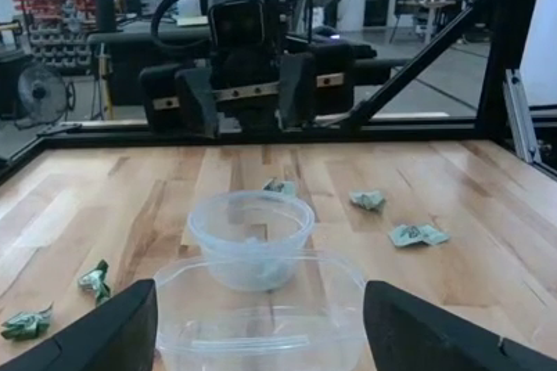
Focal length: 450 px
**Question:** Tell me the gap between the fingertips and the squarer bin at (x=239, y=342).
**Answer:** 19.5 cm

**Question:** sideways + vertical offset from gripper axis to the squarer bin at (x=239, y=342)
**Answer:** 0.1 cm to the right, 12.0 cm down

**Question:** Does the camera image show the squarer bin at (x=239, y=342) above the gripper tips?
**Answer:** no

